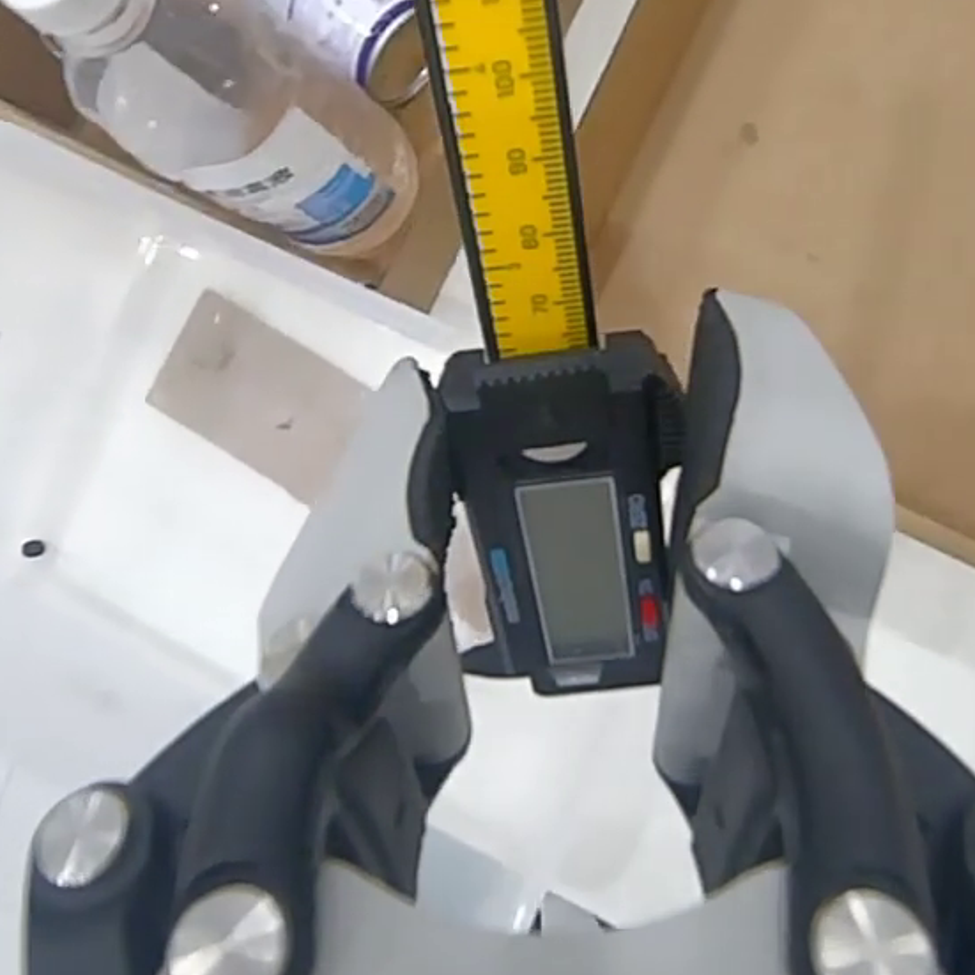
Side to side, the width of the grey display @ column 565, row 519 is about 1.4 cm.
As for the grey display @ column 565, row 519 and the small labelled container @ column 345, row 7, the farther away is the small labelled container.
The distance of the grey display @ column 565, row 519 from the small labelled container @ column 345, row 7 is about 27.5 cm.
